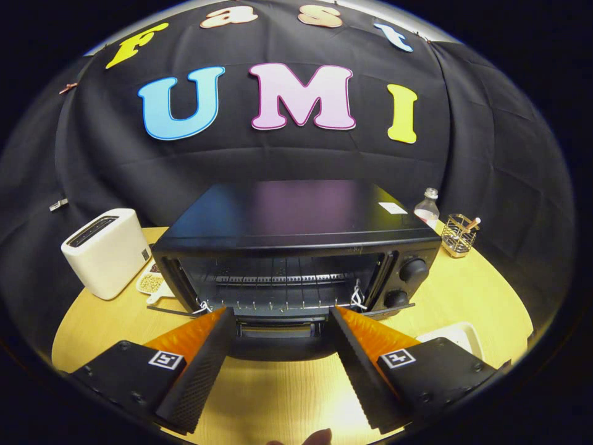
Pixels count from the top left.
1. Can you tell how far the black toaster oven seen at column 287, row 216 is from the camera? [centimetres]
23.7 cm
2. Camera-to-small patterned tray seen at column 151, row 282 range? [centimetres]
32.5 cm
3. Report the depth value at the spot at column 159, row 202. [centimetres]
67.2 cm
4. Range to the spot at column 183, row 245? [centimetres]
17.8 cm
